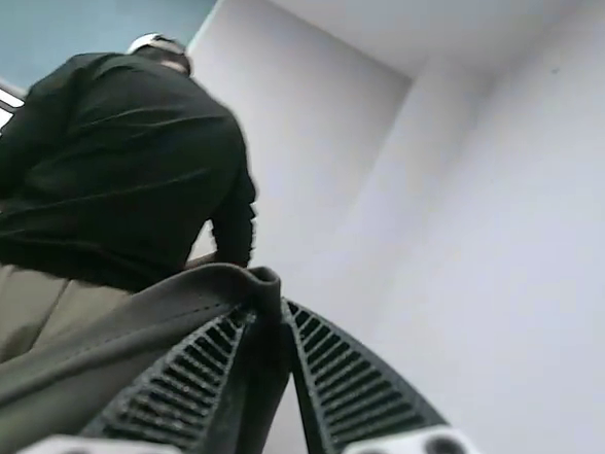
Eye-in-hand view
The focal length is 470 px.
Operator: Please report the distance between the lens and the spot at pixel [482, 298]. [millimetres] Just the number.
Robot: 1152
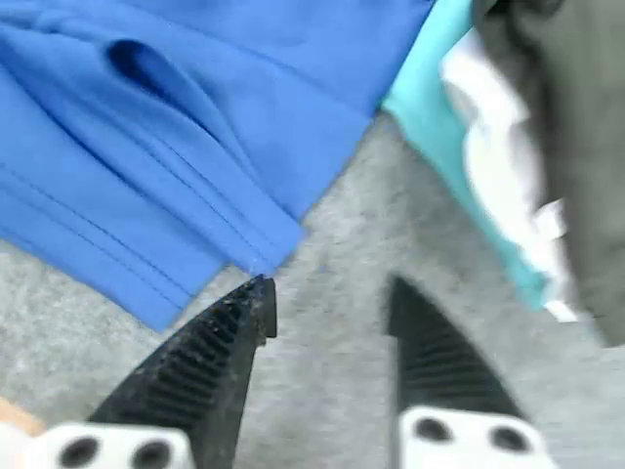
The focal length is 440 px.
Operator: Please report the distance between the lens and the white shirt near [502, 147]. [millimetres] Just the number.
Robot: 157
